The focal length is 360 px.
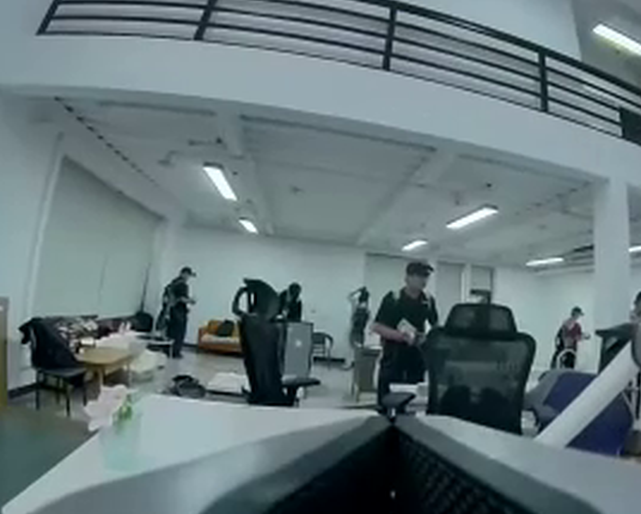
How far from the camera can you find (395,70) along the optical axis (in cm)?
261.0

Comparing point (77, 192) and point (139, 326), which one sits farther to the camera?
point (139, 326)

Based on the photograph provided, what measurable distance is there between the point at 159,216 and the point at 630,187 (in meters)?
6.559

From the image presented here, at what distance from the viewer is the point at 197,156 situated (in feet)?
13.414

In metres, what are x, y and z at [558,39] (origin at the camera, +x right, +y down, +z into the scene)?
(2.392, -2.250, 2.828)

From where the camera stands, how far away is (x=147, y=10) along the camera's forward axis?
2535 mm

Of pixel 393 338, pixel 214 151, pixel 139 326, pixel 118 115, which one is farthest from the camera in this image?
pixel 139 326

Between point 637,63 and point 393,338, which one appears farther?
point 637,63

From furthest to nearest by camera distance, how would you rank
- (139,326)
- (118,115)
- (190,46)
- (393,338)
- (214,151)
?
(139,326) → (214,151) → (118,115) → (393,338) → (190,46)

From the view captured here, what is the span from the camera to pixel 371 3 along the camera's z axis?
2590 mm

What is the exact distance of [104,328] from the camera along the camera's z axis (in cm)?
489.0

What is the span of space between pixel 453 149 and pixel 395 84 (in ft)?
2.257

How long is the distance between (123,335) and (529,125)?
220.19 inches

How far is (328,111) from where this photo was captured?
2356mm

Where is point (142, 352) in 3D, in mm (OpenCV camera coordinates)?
(-2430, 1304, 4732)

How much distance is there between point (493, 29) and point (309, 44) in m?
1.702

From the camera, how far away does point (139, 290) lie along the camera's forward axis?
5.906 metres

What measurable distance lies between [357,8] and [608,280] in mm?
3165

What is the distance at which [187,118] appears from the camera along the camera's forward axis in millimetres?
3130

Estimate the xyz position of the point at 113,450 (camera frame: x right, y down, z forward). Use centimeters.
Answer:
(-37.7, 34.7, 58.3)

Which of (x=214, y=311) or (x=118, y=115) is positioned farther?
(x=214, y=311)

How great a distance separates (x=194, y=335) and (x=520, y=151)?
551.5cm

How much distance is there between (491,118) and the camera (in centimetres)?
241.7
